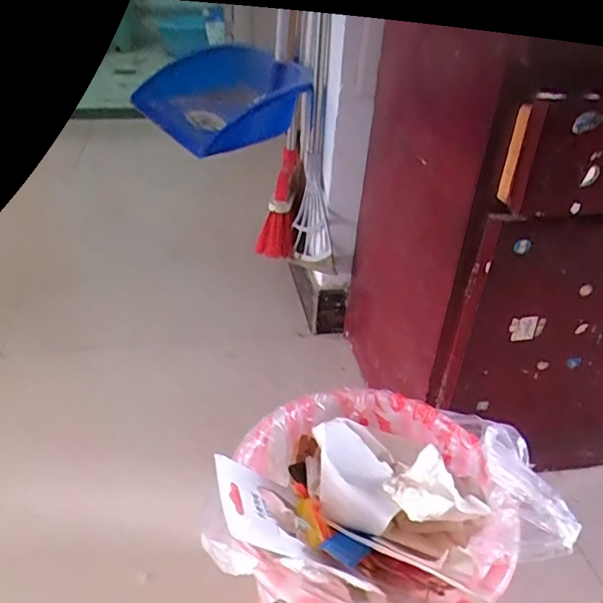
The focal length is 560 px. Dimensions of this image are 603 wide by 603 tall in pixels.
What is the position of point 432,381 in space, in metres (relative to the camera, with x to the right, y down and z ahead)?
(0.159, 0.097, 0.684)

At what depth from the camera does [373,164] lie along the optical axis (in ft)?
2.91

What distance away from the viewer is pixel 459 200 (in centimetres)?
57.1

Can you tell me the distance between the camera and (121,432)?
85.3 centimetres

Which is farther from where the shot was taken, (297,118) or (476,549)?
(297,118)

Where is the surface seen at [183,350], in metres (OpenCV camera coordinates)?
(-0.206, 0.086, 0.982)

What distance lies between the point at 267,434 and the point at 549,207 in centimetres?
39.5

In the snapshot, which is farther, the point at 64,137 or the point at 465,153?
the point at 64,137

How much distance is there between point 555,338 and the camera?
0.65 m

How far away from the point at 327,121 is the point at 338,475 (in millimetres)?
626

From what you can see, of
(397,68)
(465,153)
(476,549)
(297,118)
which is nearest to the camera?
(476,549)

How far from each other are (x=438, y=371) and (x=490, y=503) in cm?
21.8

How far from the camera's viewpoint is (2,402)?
0.86 m

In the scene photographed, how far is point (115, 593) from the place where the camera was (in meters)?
0.63

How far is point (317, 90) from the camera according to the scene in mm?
936

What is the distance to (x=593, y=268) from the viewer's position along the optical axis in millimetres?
581

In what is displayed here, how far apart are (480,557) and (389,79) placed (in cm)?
63.5

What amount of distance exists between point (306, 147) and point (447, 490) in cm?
69.3

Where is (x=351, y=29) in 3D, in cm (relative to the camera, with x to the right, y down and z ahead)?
(7.2, -38.9, 80.3)

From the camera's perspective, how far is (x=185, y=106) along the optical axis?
1.00m

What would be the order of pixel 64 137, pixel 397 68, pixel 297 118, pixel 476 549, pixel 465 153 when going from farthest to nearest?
1. pixel 64 137
2. pixel 297 118
3. pixel 397 68
4. pixel 465 153
5. pixel 476 549

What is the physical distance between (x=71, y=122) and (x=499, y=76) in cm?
210.9

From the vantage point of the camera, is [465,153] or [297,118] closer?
[465,153]
